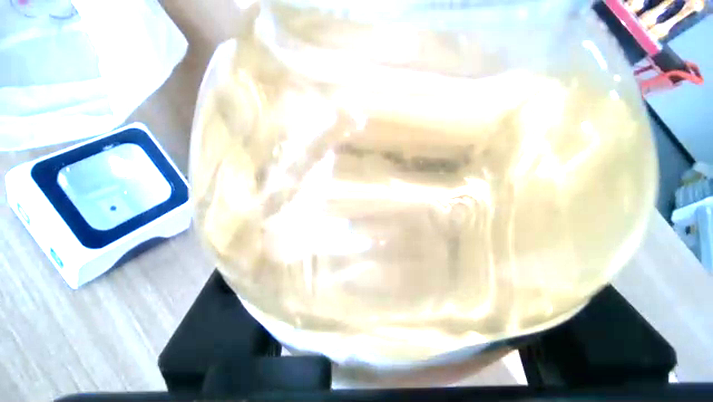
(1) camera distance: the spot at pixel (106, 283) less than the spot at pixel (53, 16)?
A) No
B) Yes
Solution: B
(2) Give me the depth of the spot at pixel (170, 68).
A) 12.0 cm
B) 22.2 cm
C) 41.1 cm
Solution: C
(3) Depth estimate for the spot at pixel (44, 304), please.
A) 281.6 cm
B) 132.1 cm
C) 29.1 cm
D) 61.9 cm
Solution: C
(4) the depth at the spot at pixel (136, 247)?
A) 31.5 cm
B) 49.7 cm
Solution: A
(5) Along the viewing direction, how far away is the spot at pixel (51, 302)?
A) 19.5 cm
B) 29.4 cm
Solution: B
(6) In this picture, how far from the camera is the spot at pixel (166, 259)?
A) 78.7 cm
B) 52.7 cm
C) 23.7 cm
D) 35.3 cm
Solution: D
